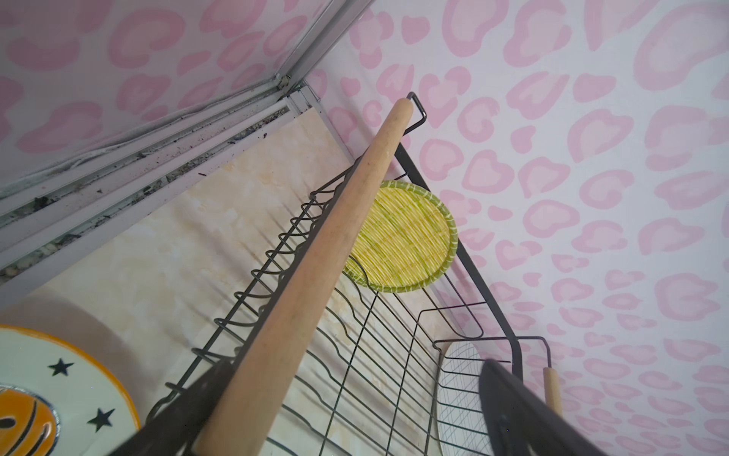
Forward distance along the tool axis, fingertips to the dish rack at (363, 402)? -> 16.3 cm along the approach axis.
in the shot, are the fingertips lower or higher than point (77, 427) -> The fingertips are higher in the shot.
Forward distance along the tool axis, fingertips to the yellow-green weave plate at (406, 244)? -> 24.1 cm along the approach axis.
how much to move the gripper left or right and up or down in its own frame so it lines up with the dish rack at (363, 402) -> The gripper should go 1.6 cm to the right and 29.1 cm down.
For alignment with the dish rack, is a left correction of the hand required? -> nope
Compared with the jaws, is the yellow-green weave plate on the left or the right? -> Looks like right.
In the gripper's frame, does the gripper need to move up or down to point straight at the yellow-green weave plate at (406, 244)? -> Go down.
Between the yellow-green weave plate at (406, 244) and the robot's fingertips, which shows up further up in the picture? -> In the picture, the yellow-green weave plate at (406, 244) appears further up.
